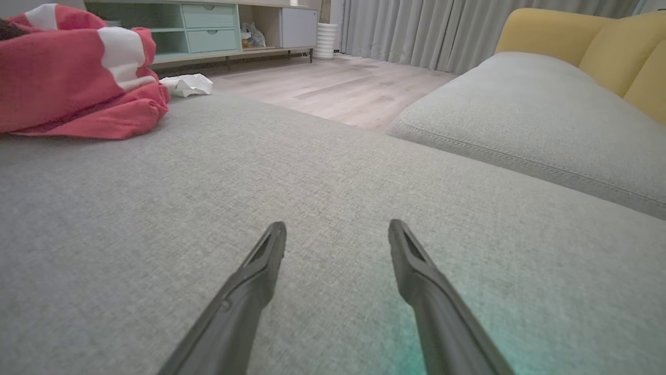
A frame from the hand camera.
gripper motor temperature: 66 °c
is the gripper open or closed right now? it's open, with a clear gap between the two fingers.
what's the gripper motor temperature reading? the gripper motor is reading 66 °c.
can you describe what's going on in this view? the gripper is hovering over a grey upholstered surface in what looks like a living room, with nothing between its fingers. there's a crumpled red and white cloth on the left with a bit of white tissue-like stuff next to it, and a sofa with yellow upholstery on the right. in the back you can see a low cabinet, a wood-look floor and grey curtains.
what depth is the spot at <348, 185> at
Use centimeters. 17.7
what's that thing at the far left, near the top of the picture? a crumpled red and white cloth
